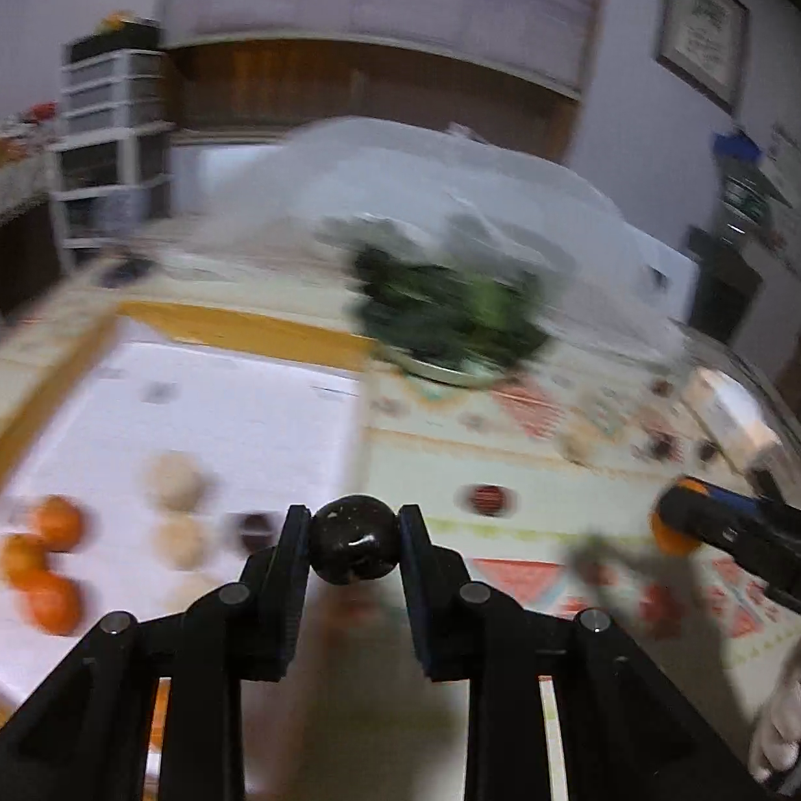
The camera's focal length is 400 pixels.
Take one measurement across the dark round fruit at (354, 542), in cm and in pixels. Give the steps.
Physical size ≈ 2.6 cm
Opposite edges: (351, 494), (358, 581)
Size in pixels = √((358 - 351)² + (581 - 494)²) = 87 px
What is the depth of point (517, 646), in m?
0.06
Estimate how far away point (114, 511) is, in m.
0.21
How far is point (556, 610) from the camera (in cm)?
20.1
